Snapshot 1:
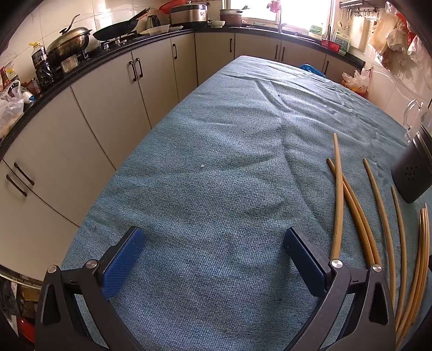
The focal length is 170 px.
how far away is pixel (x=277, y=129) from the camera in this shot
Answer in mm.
181 millimeters
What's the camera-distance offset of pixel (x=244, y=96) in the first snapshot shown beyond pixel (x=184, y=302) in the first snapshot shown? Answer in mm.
143 millimeters
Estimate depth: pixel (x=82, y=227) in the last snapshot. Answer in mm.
107 millimeters
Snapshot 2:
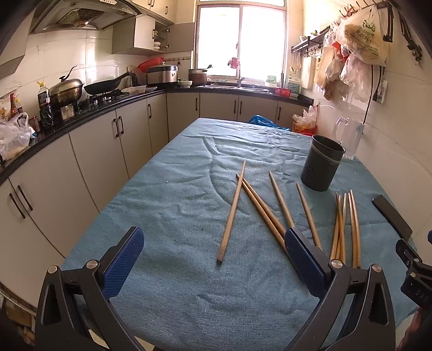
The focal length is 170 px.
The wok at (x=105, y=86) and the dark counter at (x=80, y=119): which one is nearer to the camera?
the dark counter
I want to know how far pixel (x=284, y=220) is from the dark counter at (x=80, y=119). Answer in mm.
969 millimeters
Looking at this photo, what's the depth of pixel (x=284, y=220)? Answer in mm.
242 millimeters
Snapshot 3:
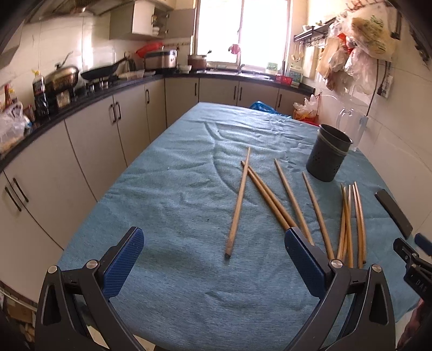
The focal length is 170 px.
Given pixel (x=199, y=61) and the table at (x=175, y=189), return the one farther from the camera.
pixel (x=199, y=61)
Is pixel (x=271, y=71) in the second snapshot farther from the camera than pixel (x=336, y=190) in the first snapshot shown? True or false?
true
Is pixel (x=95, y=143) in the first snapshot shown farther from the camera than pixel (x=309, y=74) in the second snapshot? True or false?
false
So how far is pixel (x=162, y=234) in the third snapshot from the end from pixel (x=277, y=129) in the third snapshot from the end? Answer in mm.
166 millimeters
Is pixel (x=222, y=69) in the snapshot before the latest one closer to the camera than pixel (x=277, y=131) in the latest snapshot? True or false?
false
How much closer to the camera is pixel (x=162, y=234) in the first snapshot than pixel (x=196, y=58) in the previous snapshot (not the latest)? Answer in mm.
1596 millimeters
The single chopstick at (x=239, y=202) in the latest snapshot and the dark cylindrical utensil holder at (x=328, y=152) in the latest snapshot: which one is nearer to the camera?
the single chopstick
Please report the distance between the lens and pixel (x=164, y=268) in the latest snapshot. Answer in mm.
153 millimeters
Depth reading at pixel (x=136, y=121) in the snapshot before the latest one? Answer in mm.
1117 millimeters
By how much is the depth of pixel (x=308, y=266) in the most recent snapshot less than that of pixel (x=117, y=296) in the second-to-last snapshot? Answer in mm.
55 millimeters
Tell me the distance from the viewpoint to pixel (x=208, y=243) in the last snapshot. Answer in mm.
183 millimeters
